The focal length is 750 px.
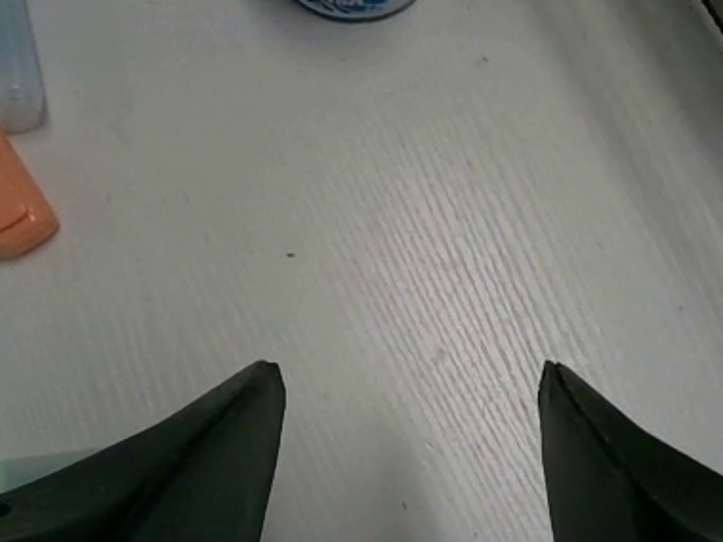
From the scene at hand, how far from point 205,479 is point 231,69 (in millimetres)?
205

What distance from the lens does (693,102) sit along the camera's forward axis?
277mm

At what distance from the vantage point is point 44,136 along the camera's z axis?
0.274 m

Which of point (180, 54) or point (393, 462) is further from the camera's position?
point (180, 54)

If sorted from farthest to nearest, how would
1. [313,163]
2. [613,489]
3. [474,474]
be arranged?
[313,163] → [474,474] → [613,489]

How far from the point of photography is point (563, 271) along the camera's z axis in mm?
262

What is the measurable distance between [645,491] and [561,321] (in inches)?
7.12

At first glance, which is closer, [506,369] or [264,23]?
[506,369]

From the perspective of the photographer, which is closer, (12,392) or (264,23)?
(12,392)

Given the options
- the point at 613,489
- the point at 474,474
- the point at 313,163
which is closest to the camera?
the point at 613,489

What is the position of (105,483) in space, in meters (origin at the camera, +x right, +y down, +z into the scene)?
(-0.030, 0.025, 0.089)

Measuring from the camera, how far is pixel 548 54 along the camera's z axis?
0.281 metres

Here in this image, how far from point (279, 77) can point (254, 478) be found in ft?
0.599

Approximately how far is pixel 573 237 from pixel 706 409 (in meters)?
0.077

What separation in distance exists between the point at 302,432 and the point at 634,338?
12.0 centimetres

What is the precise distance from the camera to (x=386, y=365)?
25.4 centimetres

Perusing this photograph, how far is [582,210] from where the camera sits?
267mm

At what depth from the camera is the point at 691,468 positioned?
9.0cm

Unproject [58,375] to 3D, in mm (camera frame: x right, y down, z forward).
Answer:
(-99, 34, 254)

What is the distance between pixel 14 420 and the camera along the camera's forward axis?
251 millimetres

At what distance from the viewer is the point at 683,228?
0.265 m

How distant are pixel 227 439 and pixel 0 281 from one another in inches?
7.03

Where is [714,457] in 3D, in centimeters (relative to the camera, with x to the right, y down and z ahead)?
(12.3, 6.5, 24.6)
